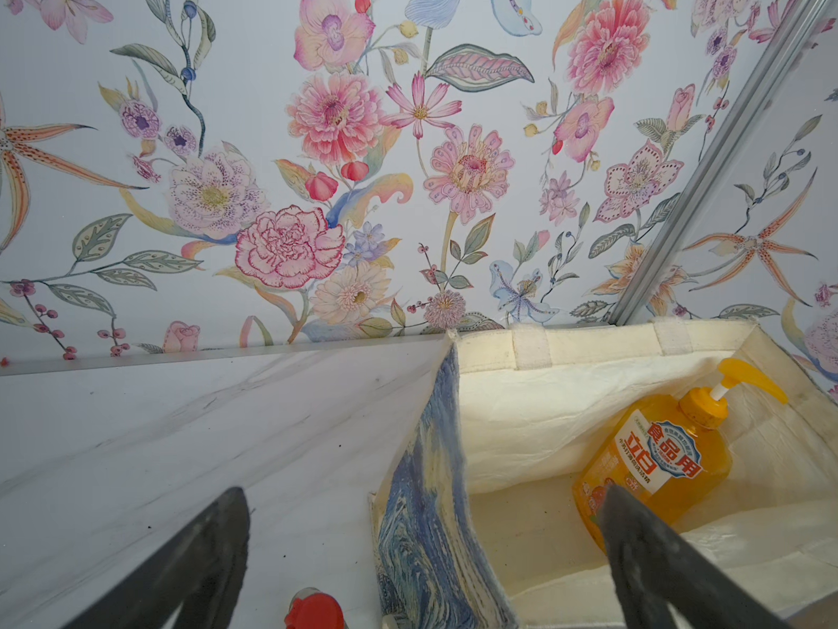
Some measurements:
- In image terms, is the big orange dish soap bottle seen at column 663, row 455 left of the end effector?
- no
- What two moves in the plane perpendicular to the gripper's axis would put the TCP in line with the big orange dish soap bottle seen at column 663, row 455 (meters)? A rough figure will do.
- 0.24 meters to the right, 0.20 meters down
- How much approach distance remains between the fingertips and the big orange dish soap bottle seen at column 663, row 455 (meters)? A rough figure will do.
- 0.19 meters
